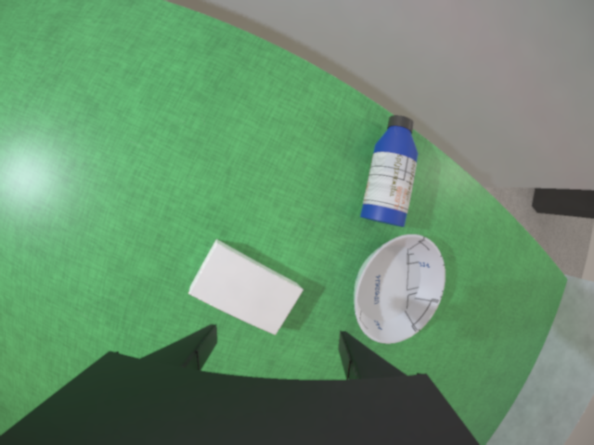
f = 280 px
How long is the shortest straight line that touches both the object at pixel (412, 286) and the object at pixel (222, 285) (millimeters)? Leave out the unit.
57
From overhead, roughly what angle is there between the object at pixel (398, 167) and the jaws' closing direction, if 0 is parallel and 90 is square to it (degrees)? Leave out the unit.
79
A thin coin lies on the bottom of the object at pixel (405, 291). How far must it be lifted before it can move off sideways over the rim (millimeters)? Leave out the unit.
30
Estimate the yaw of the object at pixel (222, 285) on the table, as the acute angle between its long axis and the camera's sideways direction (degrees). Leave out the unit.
32
